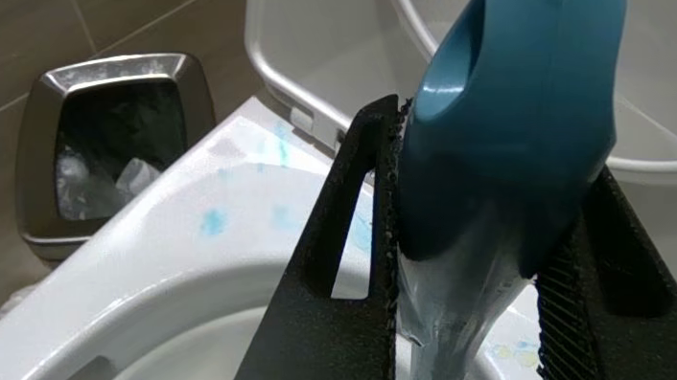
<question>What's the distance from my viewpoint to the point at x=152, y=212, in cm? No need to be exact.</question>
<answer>41 cm</answer>
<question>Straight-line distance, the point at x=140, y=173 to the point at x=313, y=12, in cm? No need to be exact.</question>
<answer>44 cm</answer>
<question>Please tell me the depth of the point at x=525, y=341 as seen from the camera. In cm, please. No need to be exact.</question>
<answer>36 cm</answer>
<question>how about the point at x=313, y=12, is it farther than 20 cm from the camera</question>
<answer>yep</answer>
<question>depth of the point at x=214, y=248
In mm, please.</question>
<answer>400 mm</answer>
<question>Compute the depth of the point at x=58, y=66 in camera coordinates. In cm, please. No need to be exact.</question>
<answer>69 cm</answer>
